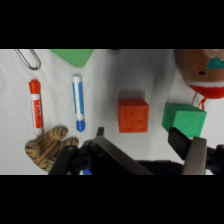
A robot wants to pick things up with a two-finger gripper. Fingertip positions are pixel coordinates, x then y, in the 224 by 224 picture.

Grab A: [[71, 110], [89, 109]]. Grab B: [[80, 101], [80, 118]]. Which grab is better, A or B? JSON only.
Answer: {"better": "A", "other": "too_narrow"}

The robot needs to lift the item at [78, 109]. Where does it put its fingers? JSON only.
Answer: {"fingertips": [[70, 105], [88, 105]]}

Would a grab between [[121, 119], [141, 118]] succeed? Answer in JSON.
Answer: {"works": false, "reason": "too_narrow"}

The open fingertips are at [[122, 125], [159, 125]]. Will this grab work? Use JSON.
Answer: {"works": false, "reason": "finger_hits_object"}

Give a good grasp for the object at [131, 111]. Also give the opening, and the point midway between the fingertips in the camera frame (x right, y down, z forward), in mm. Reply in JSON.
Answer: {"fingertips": [[113, 114], [149, 113]], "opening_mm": 78, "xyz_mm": [42, 1, 262]}

